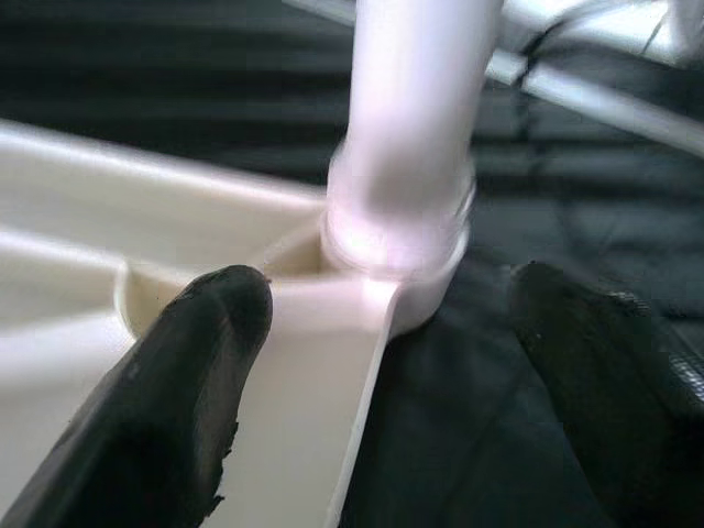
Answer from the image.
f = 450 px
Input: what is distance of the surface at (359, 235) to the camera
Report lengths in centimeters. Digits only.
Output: 18.6
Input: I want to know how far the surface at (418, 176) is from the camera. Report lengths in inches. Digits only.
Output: 6.6
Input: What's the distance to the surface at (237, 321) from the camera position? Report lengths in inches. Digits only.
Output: 3.2
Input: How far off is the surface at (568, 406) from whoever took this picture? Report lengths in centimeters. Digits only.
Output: 7.7
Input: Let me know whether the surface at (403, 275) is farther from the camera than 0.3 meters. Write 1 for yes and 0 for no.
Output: 0
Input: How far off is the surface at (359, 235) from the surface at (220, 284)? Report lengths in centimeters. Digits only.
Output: 10.8
